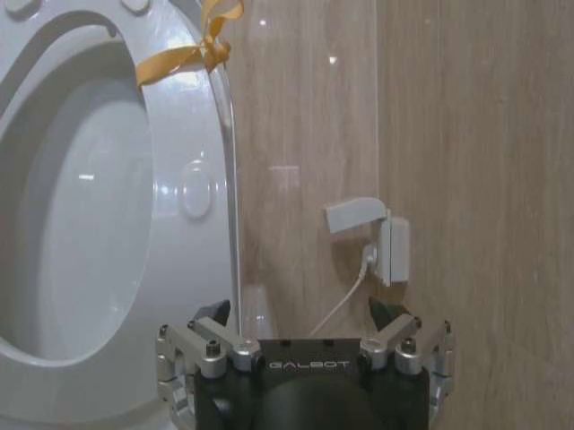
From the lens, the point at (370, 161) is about 0.681m away.
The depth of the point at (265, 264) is 0.675m.
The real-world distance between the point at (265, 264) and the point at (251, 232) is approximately 0.065m.
